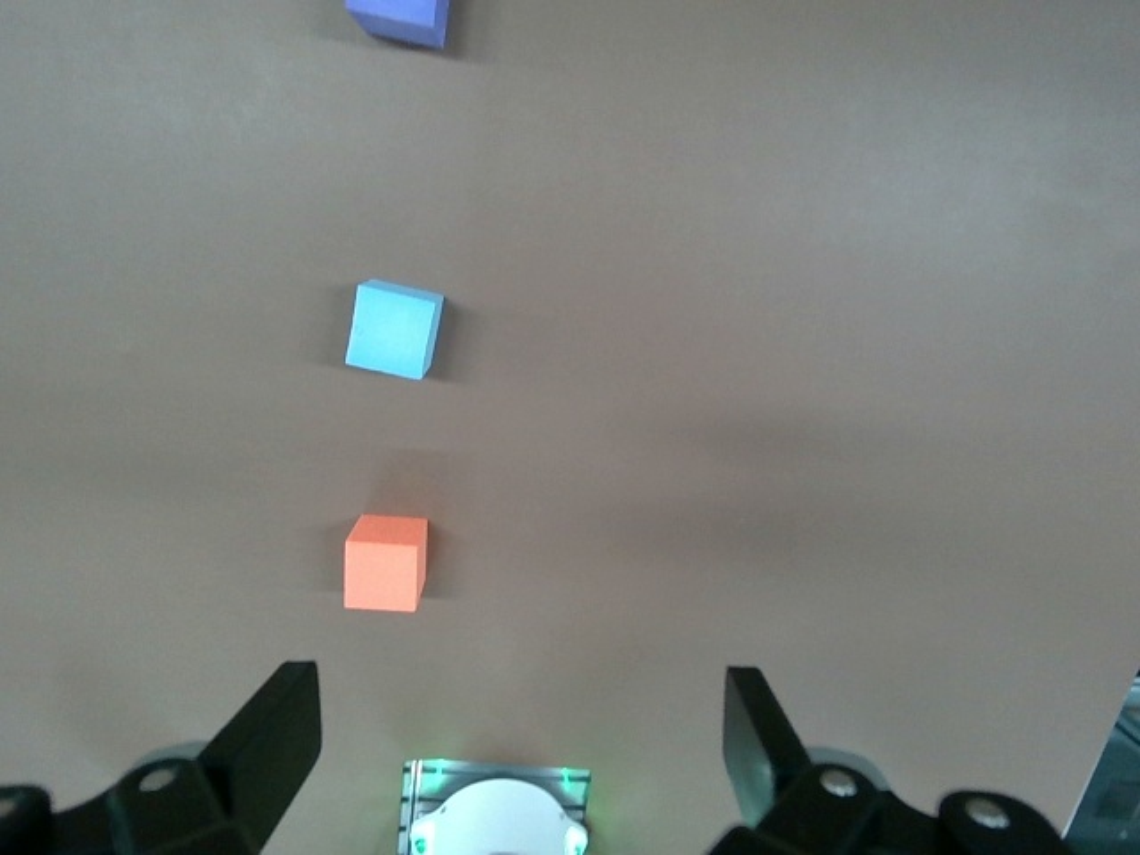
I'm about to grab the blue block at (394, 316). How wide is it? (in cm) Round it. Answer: Approximately 6 centimetres.
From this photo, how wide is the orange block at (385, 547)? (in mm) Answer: 67 millimetres or so.
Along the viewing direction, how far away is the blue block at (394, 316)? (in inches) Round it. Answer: I'd say 21 inches.
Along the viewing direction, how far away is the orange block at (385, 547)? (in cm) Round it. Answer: Around 58 centimetres.
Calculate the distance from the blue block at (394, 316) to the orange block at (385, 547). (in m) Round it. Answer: Just about 0.20 metres.
